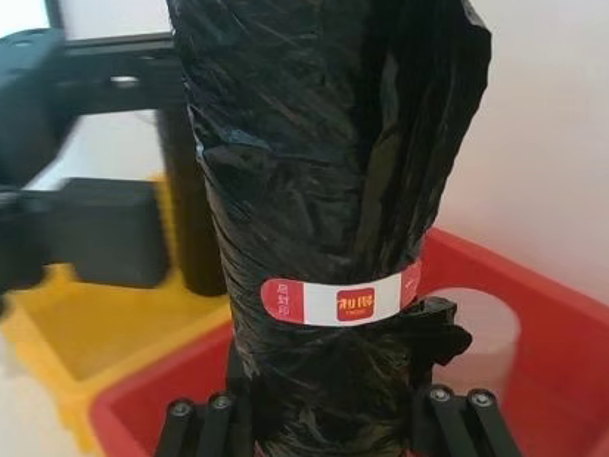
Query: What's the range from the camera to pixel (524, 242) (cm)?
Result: ~39.5 centimetres.
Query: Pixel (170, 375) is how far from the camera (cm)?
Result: ~28.3 centimetres.
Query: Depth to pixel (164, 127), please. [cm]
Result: ~36.5 centimetres.
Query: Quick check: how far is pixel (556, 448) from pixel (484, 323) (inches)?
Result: ~3.8 inches.
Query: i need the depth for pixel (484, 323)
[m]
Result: ~0.289 metres.
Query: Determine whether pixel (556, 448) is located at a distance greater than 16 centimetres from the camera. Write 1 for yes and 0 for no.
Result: 1
